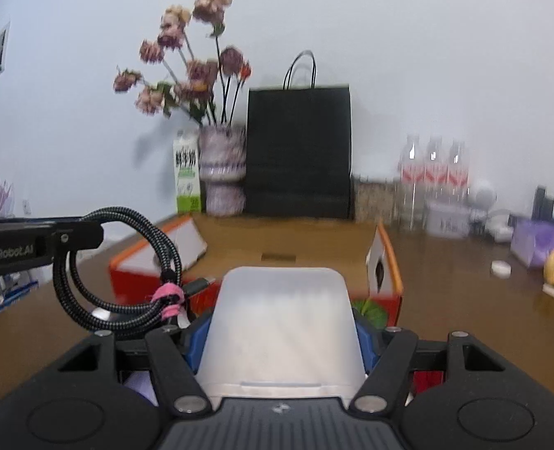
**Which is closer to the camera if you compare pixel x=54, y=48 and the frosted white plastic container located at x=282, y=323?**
frosted white plastic container located at x=282, y=323

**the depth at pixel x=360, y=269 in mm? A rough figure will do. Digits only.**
469

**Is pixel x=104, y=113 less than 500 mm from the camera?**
nope

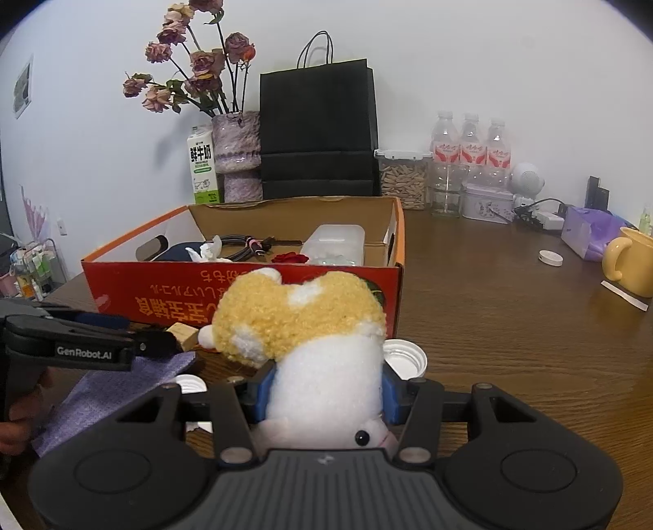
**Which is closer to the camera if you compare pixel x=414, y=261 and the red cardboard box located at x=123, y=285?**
red cardboard box located at x=123, y=285

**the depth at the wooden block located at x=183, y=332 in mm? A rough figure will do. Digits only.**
238

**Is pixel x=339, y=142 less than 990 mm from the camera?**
yep

